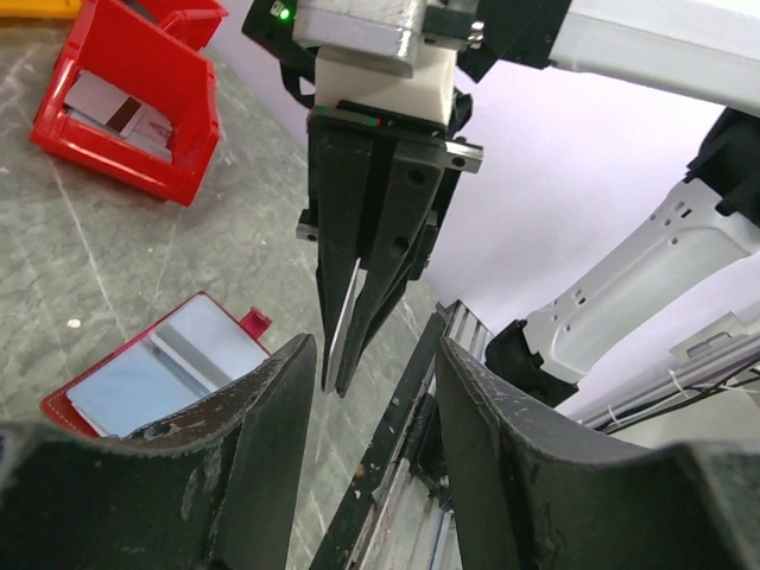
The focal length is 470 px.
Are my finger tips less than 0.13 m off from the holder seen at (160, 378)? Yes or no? no
